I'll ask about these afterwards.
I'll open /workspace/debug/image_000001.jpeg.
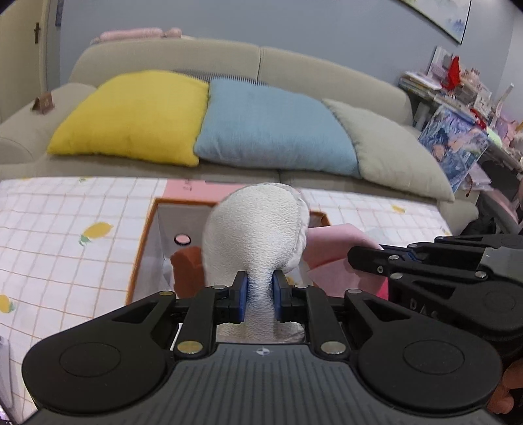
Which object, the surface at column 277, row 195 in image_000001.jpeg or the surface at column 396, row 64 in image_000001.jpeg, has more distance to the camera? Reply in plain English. Of the surface at column 277, row 195 in image_000001.jpeg and the surface at column 396, row 64 in image_000001.jpeg, the one sitting further away is the surface at column 396, row 64 in image_000001.jpeg.
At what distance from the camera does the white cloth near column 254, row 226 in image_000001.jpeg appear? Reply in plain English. Along the camera's viewing axis, the white cloth near column 254, row 226 in image_000001.jpeg is 15.8 centimeters out.
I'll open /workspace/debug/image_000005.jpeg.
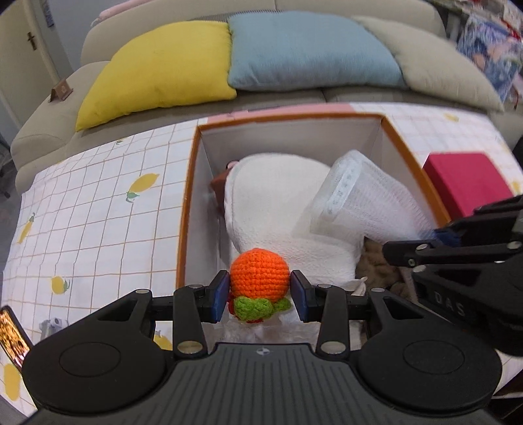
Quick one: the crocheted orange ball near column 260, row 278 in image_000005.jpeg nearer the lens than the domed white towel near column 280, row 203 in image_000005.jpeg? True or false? True
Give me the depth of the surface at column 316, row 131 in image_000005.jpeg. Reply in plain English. The estimated depth of the surface at column 316, row 131 in image_000005.jpeg from the camera is 26.1 centimeters.
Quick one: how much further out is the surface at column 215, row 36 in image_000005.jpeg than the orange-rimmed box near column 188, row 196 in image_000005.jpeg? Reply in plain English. The depth of the surface at column 215, row 36 in image_000005.jpeg exceeds that of the orange-rimmed box near column 188, row 196 in image_000005.jpeg by 30.8 centimeters.
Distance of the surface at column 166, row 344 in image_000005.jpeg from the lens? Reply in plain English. The camera's distance to the surface at column 166, row 344 in image_000005.jpeg comes out to 23.1 centimeters.
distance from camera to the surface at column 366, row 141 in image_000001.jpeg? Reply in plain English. The surface at column 366, row 141 in image_000001.jpeg is at a depth of 63.3 centimeters.
